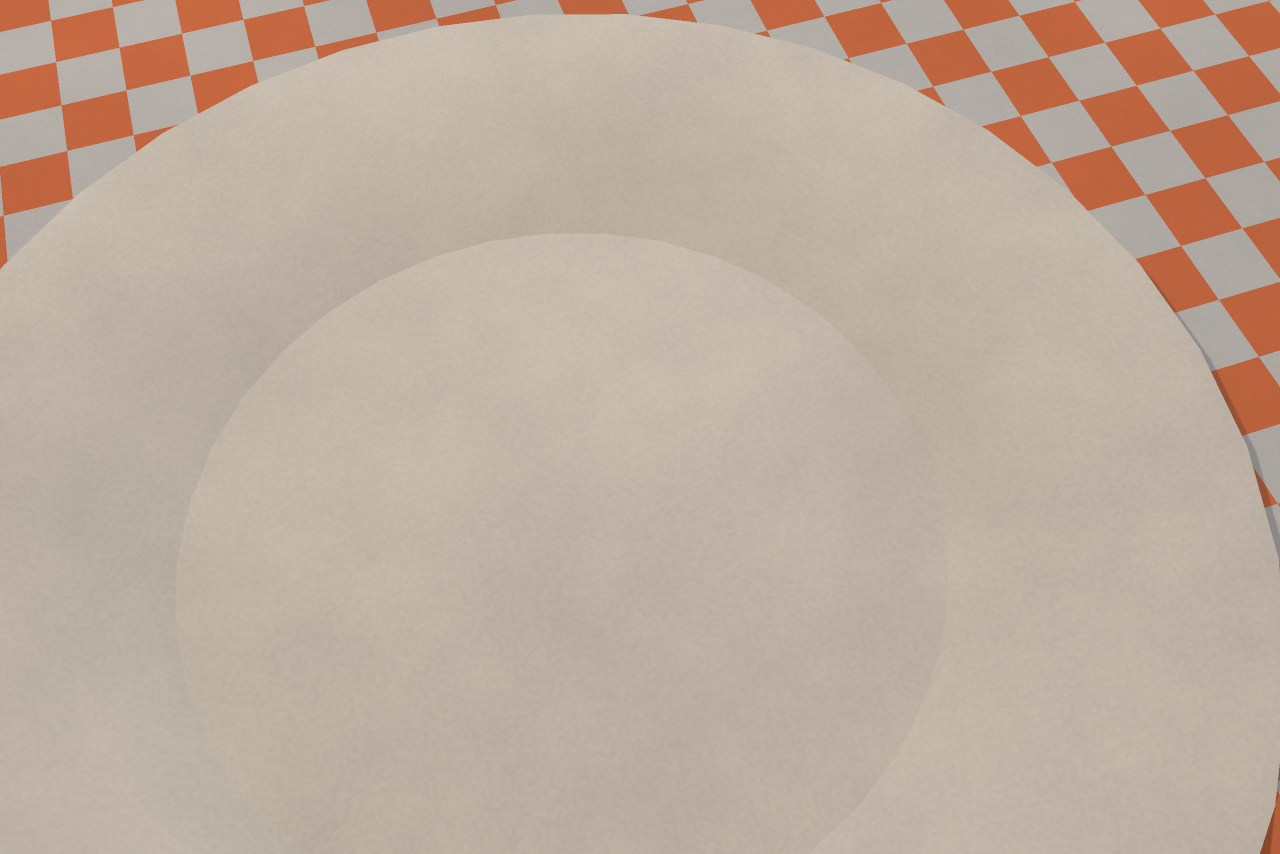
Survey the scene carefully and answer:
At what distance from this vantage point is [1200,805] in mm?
163

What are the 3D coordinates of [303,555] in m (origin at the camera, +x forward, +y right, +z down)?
(0.193, -0.053, 0.020)

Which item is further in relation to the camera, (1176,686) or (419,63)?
(419,63)

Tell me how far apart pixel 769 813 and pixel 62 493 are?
0.119 meters

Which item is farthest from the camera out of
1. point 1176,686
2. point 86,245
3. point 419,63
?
point 419,63

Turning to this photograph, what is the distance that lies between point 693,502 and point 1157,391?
0.250 ft

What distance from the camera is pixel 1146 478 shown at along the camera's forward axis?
0.189 meters

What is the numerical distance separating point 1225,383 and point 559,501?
117mm

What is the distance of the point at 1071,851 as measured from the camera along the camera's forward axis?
0.162 metres

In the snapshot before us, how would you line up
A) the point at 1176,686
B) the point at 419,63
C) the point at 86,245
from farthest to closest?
the point at 419,63, the point at 86,245, the point at 1176,686

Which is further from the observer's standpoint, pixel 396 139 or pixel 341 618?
pixel 396 139

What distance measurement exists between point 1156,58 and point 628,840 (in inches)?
7.49

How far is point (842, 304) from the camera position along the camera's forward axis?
215 mm

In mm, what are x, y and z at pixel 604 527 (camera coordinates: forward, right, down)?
(195, -6, 16)

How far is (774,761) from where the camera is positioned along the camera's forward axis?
0.176 meters

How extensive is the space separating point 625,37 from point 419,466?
0.312 ft

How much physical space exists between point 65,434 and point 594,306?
0.090 meters

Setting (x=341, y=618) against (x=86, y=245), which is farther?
(x=86, y=245)

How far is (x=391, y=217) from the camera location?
8.80 inches

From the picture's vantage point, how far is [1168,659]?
0.573ft

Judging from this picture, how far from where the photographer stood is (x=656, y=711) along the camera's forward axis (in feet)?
0.592

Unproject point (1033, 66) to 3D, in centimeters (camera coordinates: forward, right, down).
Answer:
(25.2, 8.1, -7.4)

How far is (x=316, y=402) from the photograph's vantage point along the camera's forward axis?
208 millimetres
